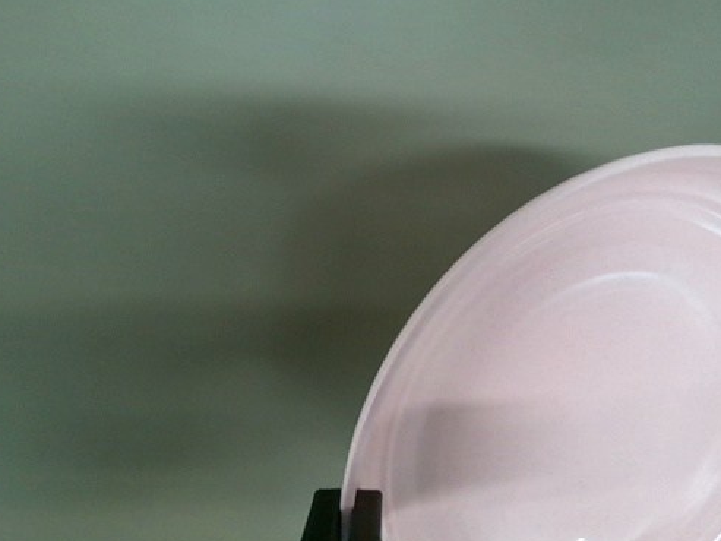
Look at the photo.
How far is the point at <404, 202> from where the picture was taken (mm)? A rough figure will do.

300

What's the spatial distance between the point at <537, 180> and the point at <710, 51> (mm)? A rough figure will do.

104

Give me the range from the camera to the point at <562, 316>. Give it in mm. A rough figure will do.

147

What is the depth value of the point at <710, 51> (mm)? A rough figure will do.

283

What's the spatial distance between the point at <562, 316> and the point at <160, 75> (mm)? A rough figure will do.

215

